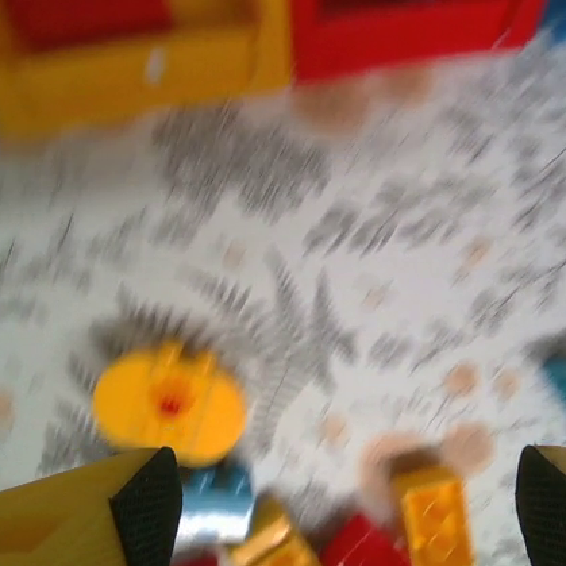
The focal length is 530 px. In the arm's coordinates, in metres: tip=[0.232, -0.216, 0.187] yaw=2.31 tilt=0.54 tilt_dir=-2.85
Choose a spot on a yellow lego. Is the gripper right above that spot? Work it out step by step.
Yellow lego: pixel (431, 491)
Spot straight below the gripper: (259, 361)
Gap right in the picture ≈ 0.081 m
Gap up in the picture ≈ -0.064 m
Picture right, in the arm's axes = (cos(yaw), sin(yaw)) = (cos(2.31), sin(2.31)) = (-0.674, 0.739)
Picture up, in the arm's axes = (-sin(yaw), cos(yaw)) = (-0.739, -0.674)
Move = gap right × picture right + gap up × picture up = 0.081 × (-0.674, 0.739) + (-0.064) × (-0.739, -0.674) = (-0.007, 0.103) m
Target = tip + move = (0.232, -0.216) + (-0.007, 0.103) = (0.225, -0.113) m
Length of the move = √((-0.007)² + 0.103²) = 0.103 m
Lined up (within 0.02 m)? 0.103 ≥ 0.02, so no
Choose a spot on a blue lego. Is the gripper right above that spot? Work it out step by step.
Blue lego: pixel (218, 507)
Spot straight below the gripper: (259, 361)
Gap right in the picture ≈ -0.021 m
Gap up in the picture ≈ -0.058 m
Picture right, in the arm's axes = (cos(yaw), sin(yaw)) = (cos(2.31), sin(2.31)) = (-0.674, 0.739)
Picture up, in the arm's axes = (-sin(yaw), cos(yaw)) = (-0.739, -0.674)
Move = gap right × picture right + gap up × picture up = -0.021 × (-0.674, 0.739) + (-0.058) × (-0.739, -0.674) = (0.057, 0.024) m
Target = tip + move = (0.232, -0.216) + (0.057, 0.024) = (0.289, -0.192) m
Length of the move = √(0.057² + 0.024²) = 0.062 m
Lined up (within 0.02 m)? 0.062 ≥ 0.02, so no
